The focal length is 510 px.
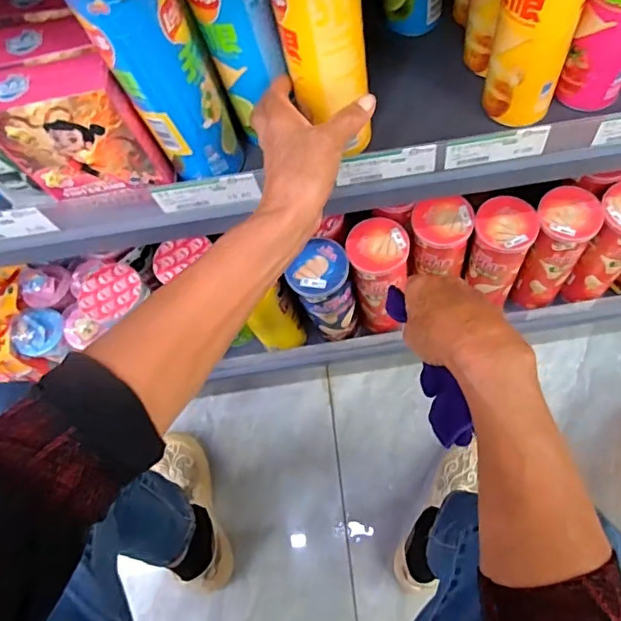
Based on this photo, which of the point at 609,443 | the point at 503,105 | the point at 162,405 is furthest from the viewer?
the point at 609,443

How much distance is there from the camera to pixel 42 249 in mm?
563

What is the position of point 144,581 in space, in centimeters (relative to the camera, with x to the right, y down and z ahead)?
(-24.3, 40.8, 80.6)

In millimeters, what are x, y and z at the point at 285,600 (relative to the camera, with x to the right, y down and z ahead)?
(-31, 430, 767)

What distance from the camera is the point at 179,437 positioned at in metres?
0.834

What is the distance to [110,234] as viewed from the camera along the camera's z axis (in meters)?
0.531

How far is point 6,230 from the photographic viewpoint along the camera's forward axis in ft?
1.698

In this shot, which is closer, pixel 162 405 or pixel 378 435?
pixel 162 405

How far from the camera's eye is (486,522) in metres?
0.298

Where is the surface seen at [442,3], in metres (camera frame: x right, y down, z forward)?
(0.146, -0.336, 0.539)

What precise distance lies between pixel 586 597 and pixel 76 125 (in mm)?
476

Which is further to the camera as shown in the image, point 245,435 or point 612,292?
point 245,435

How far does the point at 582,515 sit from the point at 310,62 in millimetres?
368

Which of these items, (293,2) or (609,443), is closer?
(293,2)

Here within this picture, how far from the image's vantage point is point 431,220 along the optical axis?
22.38 inches

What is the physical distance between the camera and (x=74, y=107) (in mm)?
414

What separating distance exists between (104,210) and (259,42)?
0.216 meters

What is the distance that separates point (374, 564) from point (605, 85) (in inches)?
27.12

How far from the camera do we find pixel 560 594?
0.256 meters

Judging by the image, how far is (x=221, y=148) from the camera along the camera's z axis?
47.7 centimetres

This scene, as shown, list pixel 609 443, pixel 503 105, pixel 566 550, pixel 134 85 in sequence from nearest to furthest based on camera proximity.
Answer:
pixel 566 550, pixel 134 85, pixel 503 105, pixel 609 443

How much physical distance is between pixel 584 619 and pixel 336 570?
0.576 m

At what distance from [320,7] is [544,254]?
0.376m
